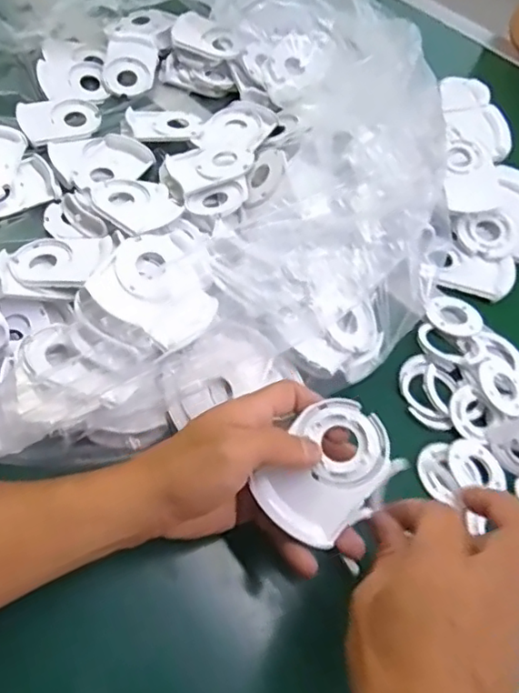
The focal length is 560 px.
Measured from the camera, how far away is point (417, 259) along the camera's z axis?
49.3 centimetres

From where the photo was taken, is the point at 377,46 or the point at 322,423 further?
the point at 377,46

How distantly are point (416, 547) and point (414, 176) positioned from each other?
27.2cm

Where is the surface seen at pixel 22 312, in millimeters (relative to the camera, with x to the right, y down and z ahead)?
(-191, -28, 413)

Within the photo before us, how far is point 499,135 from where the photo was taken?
57.1 centimetres

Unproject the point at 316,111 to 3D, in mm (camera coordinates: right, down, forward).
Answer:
(51, -235, 550)

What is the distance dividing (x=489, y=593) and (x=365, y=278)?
217 millimetres

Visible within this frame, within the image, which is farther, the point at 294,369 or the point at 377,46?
the point at 377,46

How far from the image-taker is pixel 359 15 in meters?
0.615

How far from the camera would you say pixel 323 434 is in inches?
14.51

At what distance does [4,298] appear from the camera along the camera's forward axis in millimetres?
402

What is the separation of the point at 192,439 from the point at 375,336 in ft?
0.657

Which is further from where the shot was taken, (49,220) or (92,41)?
(92,41)

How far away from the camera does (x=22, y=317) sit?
41.5 cm

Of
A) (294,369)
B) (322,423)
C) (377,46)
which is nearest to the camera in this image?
(322,423)

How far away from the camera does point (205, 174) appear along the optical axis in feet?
1.646

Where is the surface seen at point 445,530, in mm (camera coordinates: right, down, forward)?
(89, 91, 331)

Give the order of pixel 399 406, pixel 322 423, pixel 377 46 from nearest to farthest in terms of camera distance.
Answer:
1. pixel 322 423
2. pixel 399 406
3. pixel 377 46

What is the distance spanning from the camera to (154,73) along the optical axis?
592mm

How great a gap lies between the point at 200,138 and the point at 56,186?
157mm

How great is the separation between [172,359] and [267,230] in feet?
0.504

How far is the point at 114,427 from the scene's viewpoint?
0.380m

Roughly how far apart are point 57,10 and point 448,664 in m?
0.628
